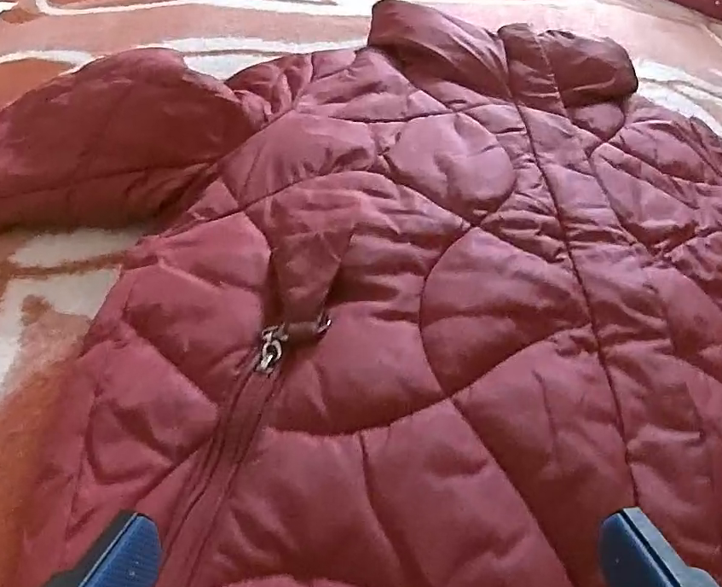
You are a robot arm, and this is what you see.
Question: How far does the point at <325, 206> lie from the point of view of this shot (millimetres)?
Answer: 264 millimetres.

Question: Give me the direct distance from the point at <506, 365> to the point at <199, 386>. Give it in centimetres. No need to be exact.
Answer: 13 centimetres.

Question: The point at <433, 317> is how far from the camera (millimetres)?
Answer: 224 millimetres.

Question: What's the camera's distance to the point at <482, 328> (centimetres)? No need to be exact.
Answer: 22 centimetres.

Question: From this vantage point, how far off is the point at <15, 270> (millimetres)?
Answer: 281 millimetres.

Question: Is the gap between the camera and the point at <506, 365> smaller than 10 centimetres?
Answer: No.

